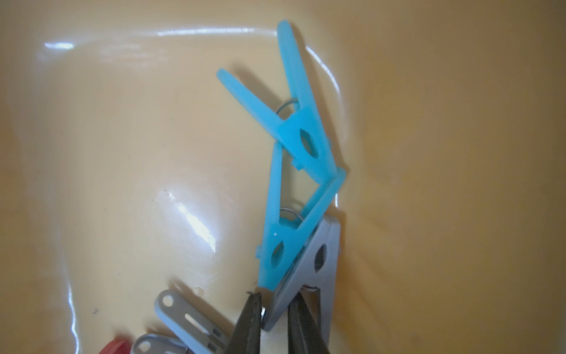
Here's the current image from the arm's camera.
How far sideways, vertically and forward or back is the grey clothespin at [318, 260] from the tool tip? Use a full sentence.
My fingers reach the grey clothespin at [318, 260] once I move 19 millimeters right, 21 millimeters up and 3 millimeters forward.
